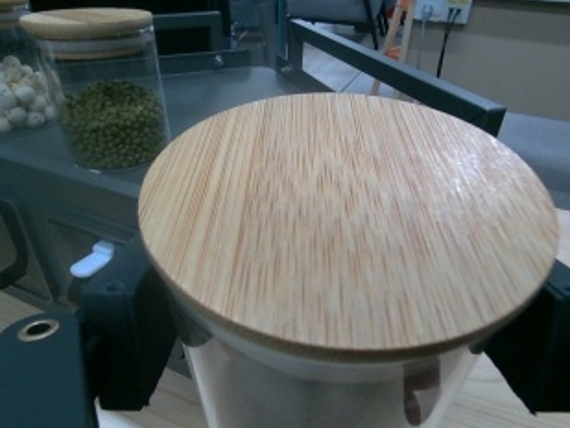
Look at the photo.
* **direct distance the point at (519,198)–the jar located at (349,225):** 3.0 centimeters
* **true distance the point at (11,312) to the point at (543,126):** 265.5 centimeters
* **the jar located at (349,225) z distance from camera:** 6.3 centimeters
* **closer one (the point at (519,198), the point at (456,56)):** The point at (519,198)
